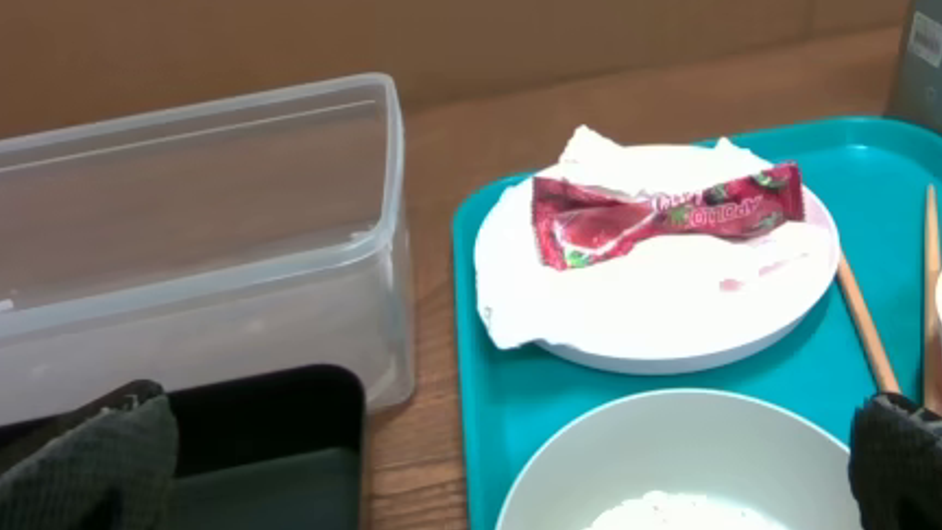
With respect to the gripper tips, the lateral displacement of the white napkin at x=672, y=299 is 75 millimetres to the right.
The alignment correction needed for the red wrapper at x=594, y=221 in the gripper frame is 39 millimetres to the right and 112 millimetres down.
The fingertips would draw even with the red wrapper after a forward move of 245 millimetres.
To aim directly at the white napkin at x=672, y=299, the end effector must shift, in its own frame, down.
